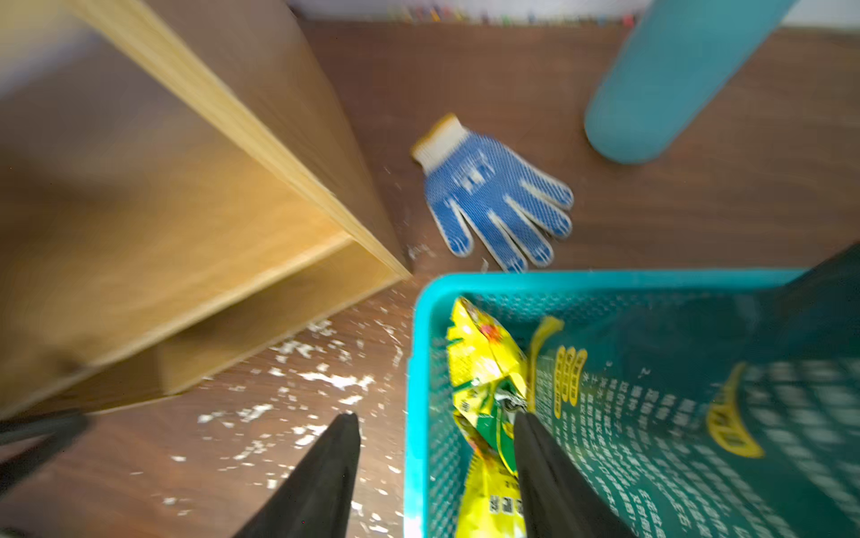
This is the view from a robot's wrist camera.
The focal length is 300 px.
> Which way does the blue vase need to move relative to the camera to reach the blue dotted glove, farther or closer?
farther
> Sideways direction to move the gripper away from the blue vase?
left
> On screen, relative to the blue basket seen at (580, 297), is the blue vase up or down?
up
